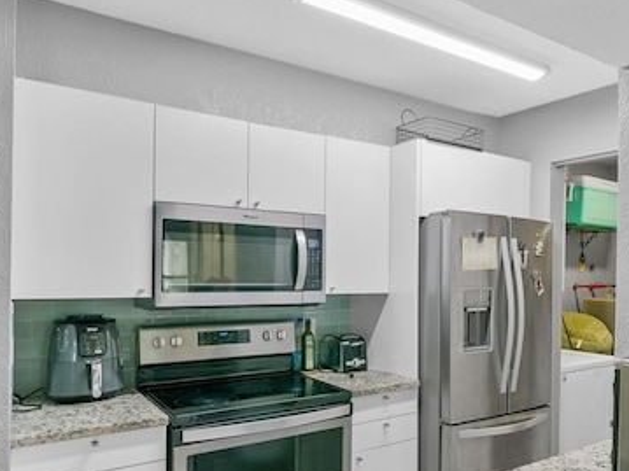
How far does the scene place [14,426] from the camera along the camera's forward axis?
2022mm

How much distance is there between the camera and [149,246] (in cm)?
245

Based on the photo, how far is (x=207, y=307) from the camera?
2645mm

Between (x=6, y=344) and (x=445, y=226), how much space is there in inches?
74.6

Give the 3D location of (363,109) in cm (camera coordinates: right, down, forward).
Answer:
(31, -76, 338)

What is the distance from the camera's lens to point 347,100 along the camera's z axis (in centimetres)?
332

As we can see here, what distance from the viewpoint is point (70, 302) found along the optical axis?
2.61m

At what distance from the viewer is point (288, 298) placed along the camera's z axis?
8.82 feet

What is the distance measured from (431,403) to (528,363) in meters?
0.63

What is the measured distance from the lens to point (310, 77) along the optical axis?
321 cm

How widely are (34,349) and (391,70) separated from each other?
223cm

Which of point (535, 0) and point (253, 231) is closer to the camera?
point (535, 0)

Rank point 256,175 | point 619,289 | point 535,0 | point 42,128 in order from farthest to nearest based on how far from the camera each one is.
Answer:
point 256,175
point 42,128
point 619,289
point 535,0

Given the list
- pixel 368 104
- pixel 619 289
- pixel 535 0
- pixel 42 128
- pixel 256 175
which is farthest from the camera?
pixel 368 104

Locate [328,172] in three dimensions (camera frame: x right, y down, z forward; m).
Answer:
(0.09, -0.32, 2.88)

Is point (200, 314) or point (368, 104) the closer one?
point (200, 314)

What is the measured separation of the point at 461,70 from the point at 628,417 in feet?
8.00

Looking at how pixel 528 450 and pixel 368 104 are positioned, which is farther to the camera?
pixel 368 104

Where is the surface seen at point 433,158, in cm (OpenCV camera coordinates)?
(66, -42, 294)

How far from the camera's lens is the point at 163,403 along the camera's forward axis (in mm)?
2353

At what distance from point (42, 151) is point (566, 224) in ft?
10.9

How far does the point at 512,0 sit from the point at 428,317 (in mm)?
1906

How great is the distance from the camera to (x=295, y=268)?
272cm
